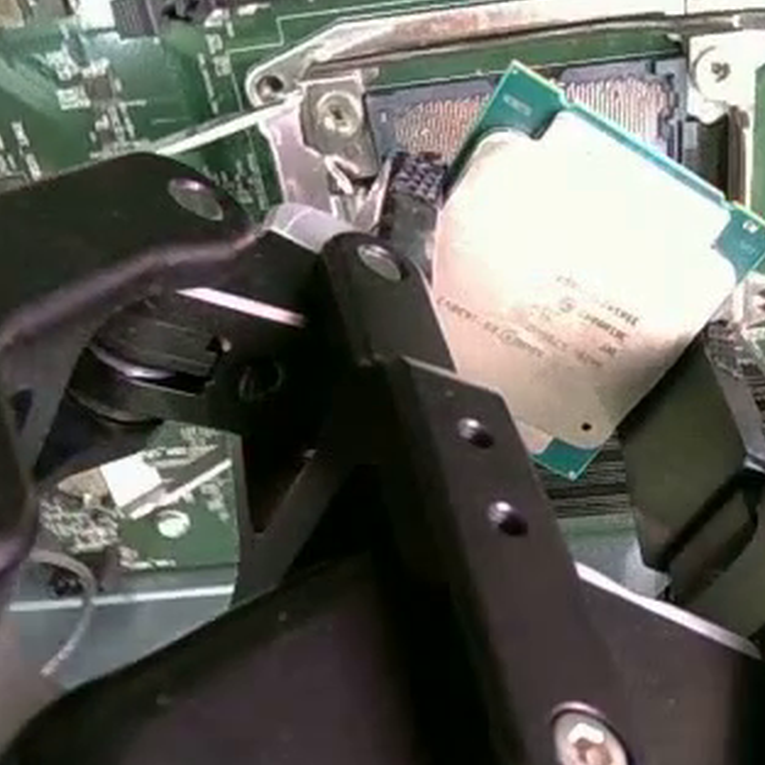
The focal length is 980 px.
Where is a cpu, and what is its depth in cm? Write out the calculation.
Location: (587, 270)
Opposite edges: (441, 199), (676, 357)
Apparent span = √((676 − 441)² + (357 − 199)²) = 283 px
Physical span ≈ 4.5 cm
Depth = focal length × physical span / apparent span = 980 × 4.5 / 283 = 15.6 cm
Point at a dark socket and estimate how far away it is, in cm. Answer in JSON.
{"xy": [438, 120], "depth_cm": 18.3}
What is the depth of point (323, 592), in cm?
7.6
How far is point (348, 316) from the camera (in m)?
0.104
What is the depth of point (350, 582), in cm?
7.9
